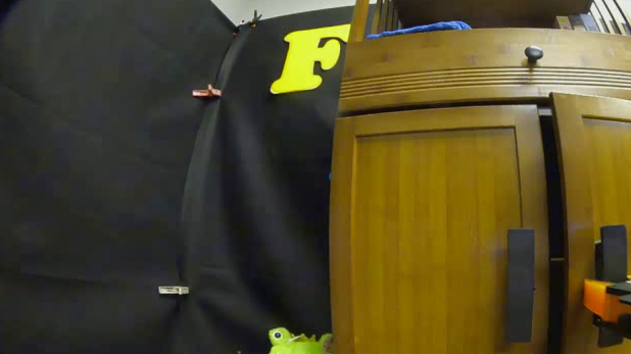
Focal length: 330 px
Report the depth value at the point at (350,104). Approximately 450 millimeters
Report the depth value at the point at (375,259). Approximately 378 millimeters
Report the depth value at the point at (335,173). Approximately 423 millimeters
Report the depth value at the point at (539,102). Approximately 329 millimeters
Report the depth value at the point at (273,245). Approximately 986 millimeters
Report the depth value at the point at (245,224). Approximately 1023 millimeters
